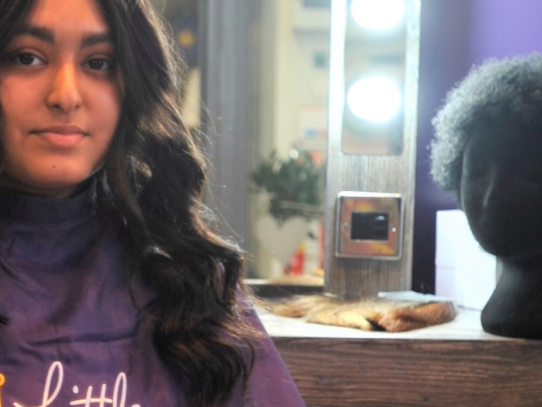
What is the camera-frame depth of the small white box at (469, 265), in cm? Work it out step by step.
Edge pixels: (461, 209), (461, 307)
Real size across the line of sight ≈ 15.2 cm
Apparent size = 307 - 209 = 98 px
Focal length ≈ 1420 px
Distance from the camera = focal length * real size / apparent size = 1420 * 15.2 / 98 = 220.2 cm
